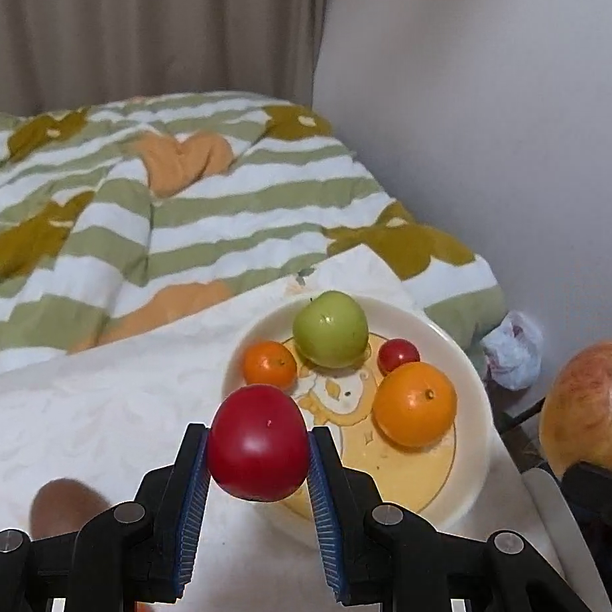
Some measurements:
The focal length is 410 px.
Would the green apple need a longer hook than the small red fruit at pixel (259, 441) to pull it in to the camera? Format: JSON -> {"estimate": "yes"}
Which of the small red fruit at pixel (259, 441) or the green apple would be the wrong answer to 'which is bigger in real life?'
Format: JSON -> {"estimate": "the small red fruit"}
If I tell someone to run a cable straight from the camera to one object, which needs more cable, the small red fruit at pixel (259, 441) or the green apple? Format: JSON -> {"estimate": "the green apple"}
If the small red fruit at pixel (259, 441) were pushed straight toward the tiny red fruit at pixel (398, 355), which way would it move from the camera's view, left or right? Format: JSON -> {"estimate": "right"}
Set down on a tray, which would leave more free space on it, the green apple or the small red fruit at pixel (259, 441)? Format: JSON -> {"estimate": "the small red fruit"}
In a vertically flipped version of this photo, is the tiny red fruit at pixel (398, 355) on the right or left? Format: JSON -> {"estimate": "right"}
